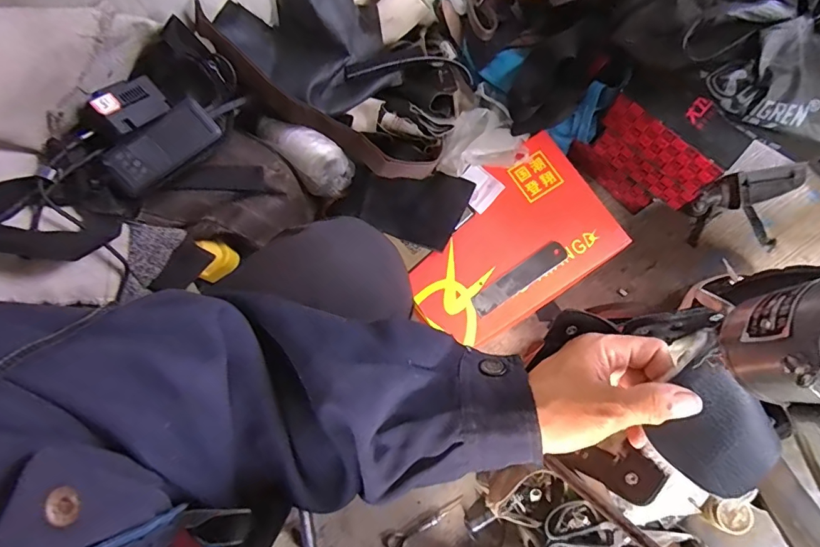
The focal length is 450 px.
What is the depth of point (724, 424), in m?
0.29
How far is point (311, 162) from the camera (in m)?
0.69
